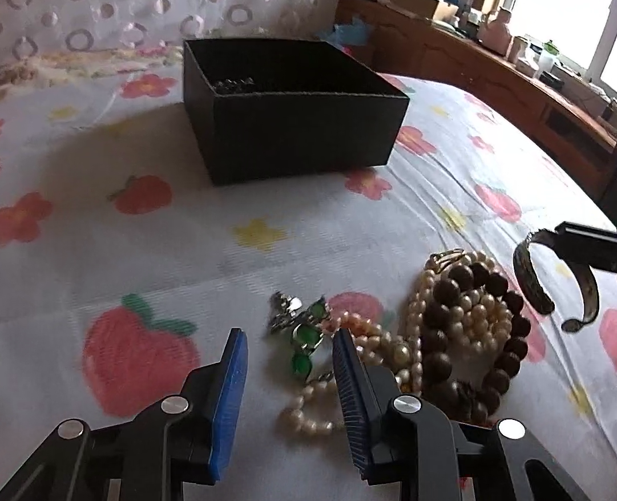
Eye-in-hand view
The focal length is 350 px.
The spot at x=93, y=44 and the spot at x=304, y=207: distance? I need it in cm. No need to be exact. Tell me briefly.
Just about 201 cm.
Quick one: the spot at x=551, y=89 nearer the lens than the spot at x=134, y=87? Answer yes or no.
no
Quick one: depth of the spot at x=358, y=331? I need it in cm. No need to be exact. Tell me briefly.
About 15 cm.
